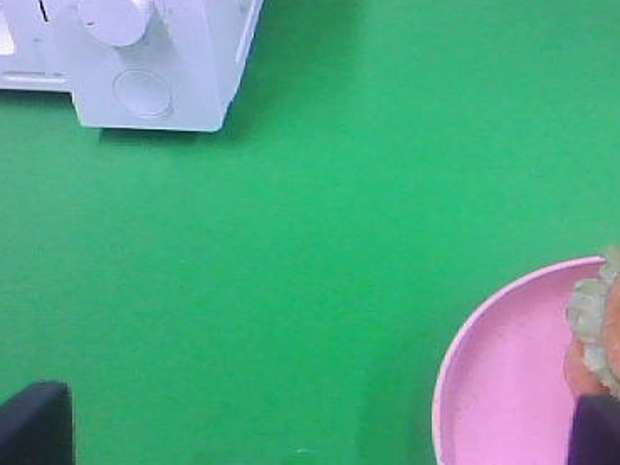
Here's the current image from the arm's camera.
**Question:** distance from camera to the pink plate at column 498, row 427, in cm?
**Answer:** Approx. 38.5cm

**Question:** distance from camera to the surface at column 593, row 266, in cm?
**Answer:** Approx. 41.8cm

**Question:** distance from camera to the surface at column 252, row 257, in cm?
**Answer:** Approx. 46.8cm

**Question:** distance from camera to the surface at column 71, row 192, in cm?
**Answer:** Approx. 50.8cm

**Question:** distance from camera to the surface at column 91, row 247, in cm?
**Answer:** Approx. 47.7cm

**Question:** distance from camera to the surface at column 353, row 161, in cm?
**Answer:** Approx. 51.7cm

